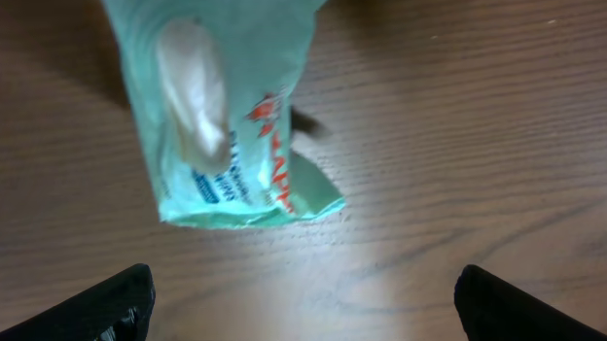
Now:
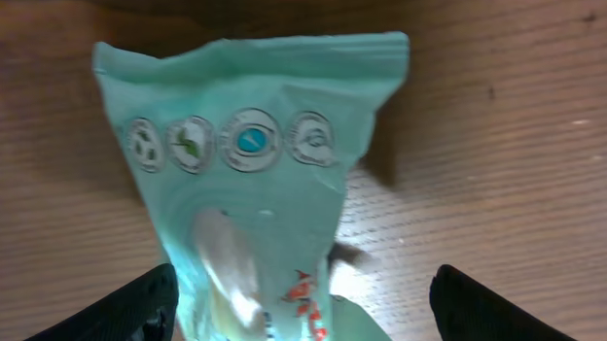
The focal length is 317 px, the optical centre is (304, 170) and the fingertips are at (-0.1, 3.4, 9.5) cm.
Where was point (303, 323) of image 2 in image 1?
[266, 143]
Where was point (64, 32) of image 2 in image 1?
out of view
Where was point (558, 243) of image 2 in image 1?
[506, 110]
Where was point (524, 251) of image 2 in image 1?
[475, 116]
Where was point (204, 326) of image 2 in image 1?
[167, 160]
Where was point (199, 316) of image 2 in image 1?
[162, 150]
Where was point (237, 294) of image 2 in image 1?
[203, 113]
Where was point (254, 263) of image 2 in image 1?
[221, 76]
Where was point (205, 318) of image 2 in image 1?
[168, 150]
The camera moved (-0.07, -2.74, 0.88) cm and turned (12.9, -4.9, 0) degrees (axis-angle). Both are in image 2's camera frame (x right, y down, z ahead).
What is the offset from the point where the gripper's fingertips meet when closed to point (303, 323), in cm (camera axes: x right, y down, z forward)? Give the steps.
In image 1: (266, 143)
Lens distortion: small
With the camera's turn undone = (266, 143) rotated by (-12.9, 4.9, 0) degrees = (293, 215)
Parallax in y = 215 - 323 = -108 px
Pixels from centre = 215 - 170 = 45 px
Depth = (focal length · move down - pixels from centre · move ahead) / parallax = (317 · (-2.74) - 45 · 0.88) / (-108) = (-868.58 - 39.6) / (-108) = -908.18 / (-108) = 8.4 cm
Right of the camera = (x - centre x) · depth / focal length = (303 - 304) · 8.4 / 317 = 0.0 cm
Down from the camera = (y - centre y) · depth / focal length = (323 - 170) · 8.4 / 317 = 4.1 cm
Offset = (right, down, depth) - fingertips = (0.0, 4.1, 8.4) - (-0.1, 3.4, 9.5) = (0.1, 0.7, -1.1) cm
Between the fingers? yes
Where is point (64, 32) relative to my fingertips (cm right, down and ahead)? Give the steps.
In image 1: out of view, so can't triangulate
Depth by eye ≈ 9.3 cm
Right of the camera = (x - centre x) · depth / focal length = (64 - 304) · 9.3 / 317 = -7.0 cm
Down from the camera = (y - centre y) · depth / focal length = (32 - 170) · 9.3 / 317 = -4.0 cm
Offset = (right, down, depth) - fingertips = (-7.0, -4.0, 9.3) - (-0.1, 3.4, 9.5) = (-6.9, -7.4, -0.2) cm
Between the fingers? no
